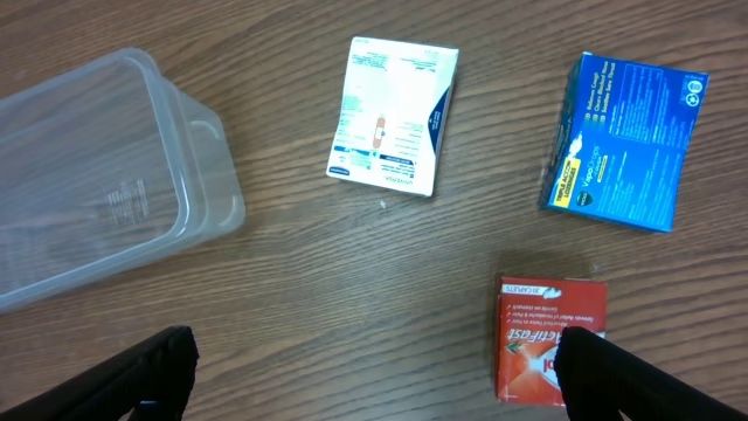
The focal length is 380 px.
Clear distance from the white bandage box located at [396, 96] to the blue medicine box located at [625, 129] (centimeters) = 8 cm
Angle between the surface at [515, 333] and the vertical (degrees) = 88°
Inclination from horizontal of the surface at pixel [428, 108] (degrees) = 4°
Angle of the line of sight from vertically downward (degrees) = 9°
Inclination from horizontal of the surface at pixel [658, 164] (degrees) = 1°
